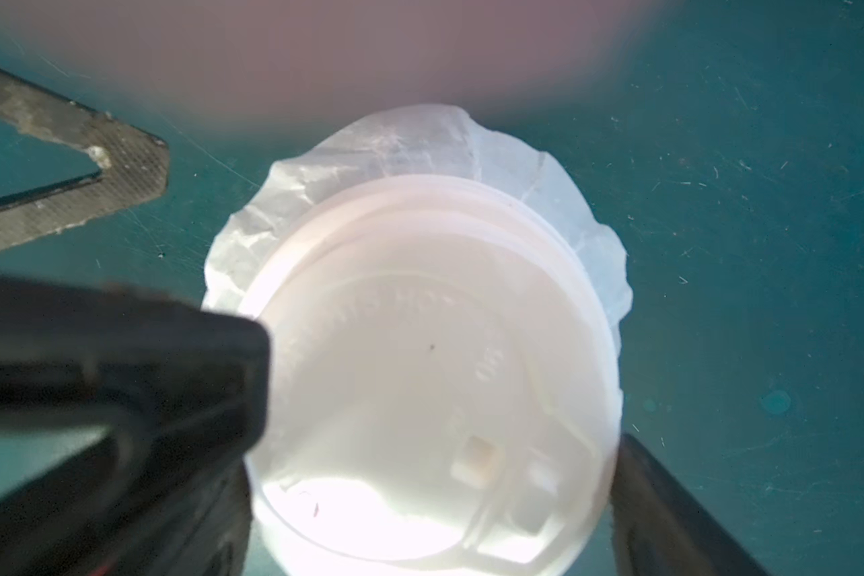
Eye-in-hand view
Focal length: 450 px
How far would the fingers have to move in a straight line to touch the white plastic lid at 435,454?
1.1 centimeters
